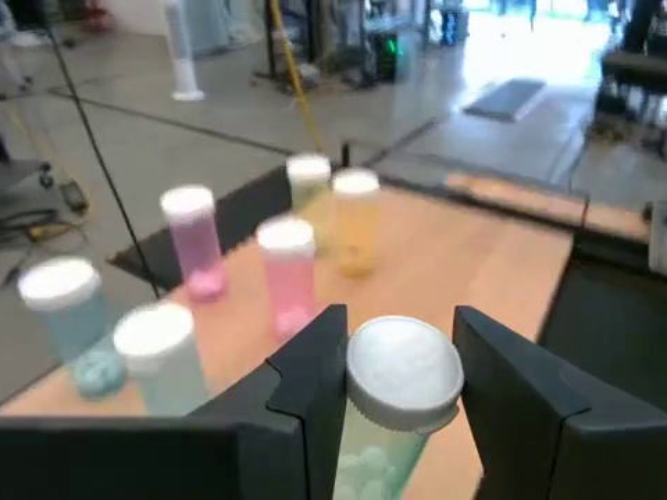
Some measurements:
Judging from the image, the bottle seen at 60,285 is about three inches long.
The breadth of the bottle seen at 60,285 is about one inch.
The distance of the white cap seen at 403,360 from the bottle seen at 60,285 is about six inches.
